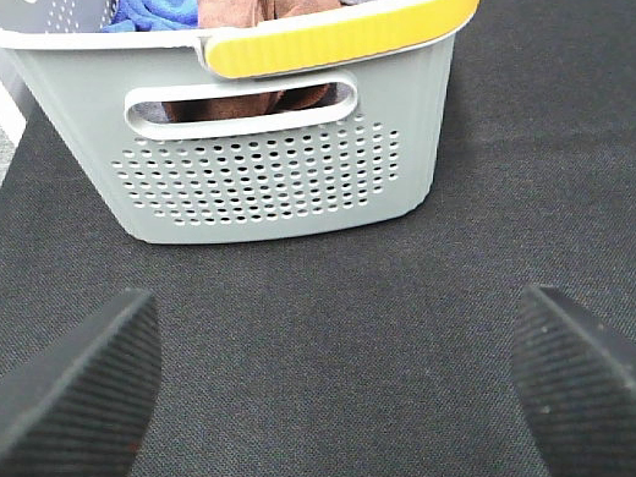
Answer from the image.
Teleop check — nudging the hand 6 inches forward, would it still be short of the grey basket at pixel <289, 140>? Yes
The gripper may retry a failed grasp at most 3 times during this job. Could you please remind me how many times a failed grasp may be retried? At most 3 times.
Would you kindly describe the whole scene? A perforated grey plastic basket stands on a dark fabric-like surface near the top of the view, with blue and brown cloth inside and a yellow handle along its rim. Two dark, ridged gripper fingers reach in from the lower left and lower right corners. The surface between the fingers is empty.
Does the blue cloth at pixel <149, 1> appear on the right-hand side relative to the gripper? No
Sideways move to line up with the grey basket at pixel <289, 140>, please. Left 0.9 inches
the depth at the blue cloth at pixel <149, 1>? 19.1 inches
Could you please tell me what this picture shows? A light grey plastic basket with a yellow handle, holding blue and brown cloth, sits on a dark woven surface in front of two dark ridged gripper fingers.
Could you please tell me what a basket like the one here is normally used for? It is normally used for holding and carrying items such as laundry.
